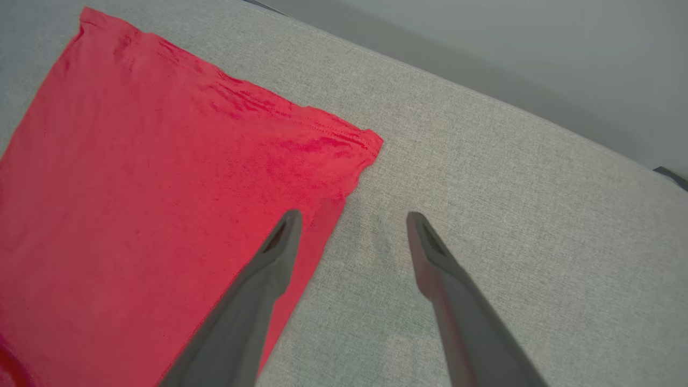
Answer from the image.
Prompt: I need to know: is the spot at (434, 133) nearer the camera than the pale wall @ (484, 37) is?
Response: Yes.

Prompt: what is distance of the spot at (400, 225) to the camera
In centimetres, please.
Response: Around 22.8 cm.

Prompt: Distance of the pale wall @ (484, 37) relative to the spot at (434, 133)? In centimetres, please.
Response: Around 21.7 cm.

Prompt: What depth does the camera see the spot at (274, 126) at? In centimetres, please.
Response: Around 23.8 cm.

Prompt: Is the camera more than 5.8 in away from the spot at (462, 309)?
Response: No.

